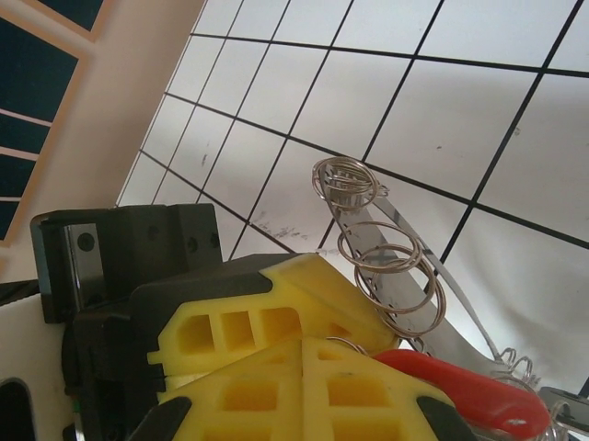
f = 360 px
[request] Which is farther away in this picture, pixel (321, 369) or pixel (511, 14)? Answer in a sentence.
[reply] Pixel (511, 14) is more distant.
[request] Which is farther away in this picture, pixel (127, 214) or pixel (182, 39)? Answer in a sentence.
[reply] Pixel (182, 39) is more distant.
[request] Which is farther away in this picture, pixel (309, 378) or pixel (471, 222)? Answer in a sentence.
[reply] Pixel (471, 222) is more distant.
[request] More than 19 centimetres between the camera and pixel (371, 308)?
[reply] no
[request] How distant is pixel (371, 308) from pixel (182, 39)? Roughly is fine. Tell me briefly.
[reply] ~61 centimetres
